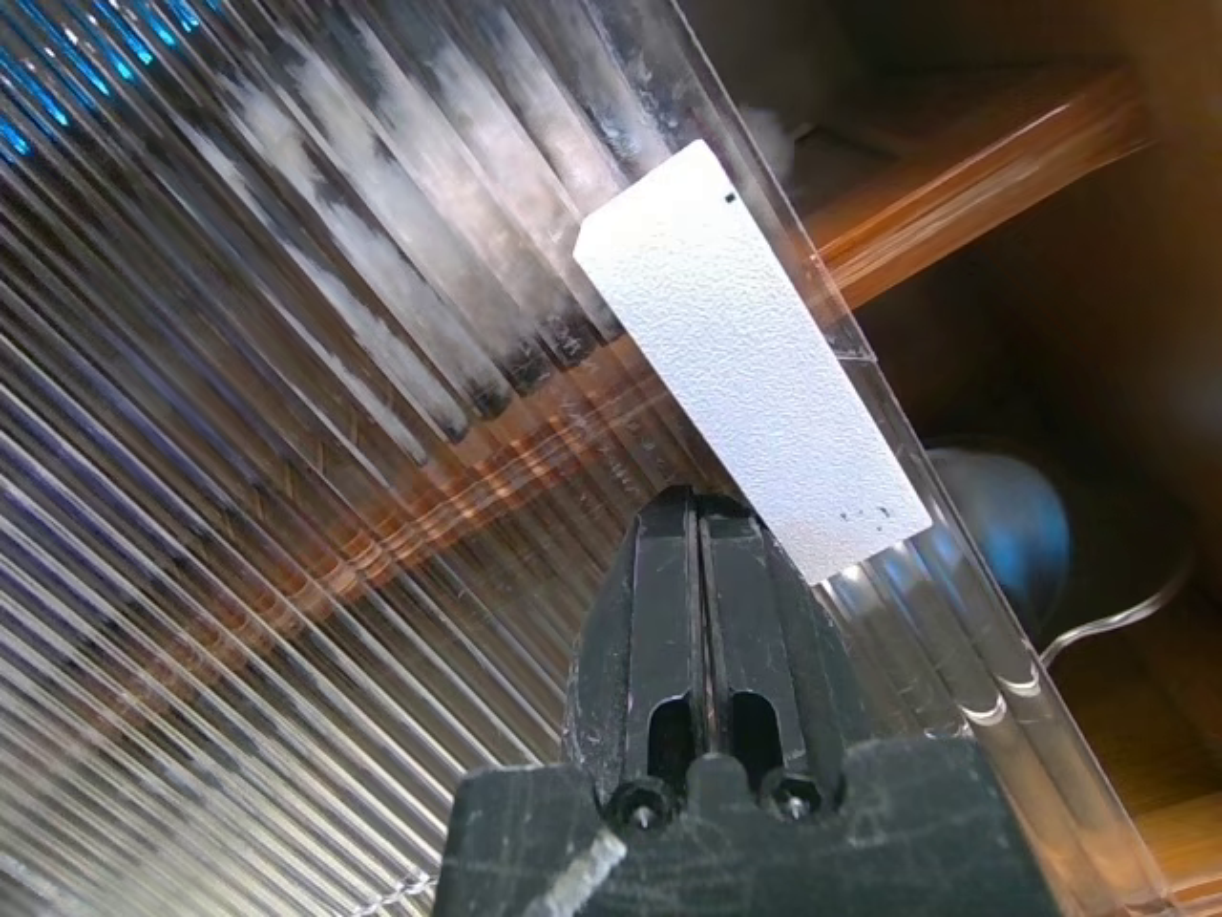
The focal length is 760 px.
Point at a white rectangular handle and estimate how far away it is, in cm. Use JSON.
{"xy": [747, 356], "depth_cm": 9.3}
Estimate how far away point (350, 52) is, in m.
0.103
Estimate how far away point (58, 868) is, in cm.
17.4
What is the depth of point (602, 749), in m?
0.067
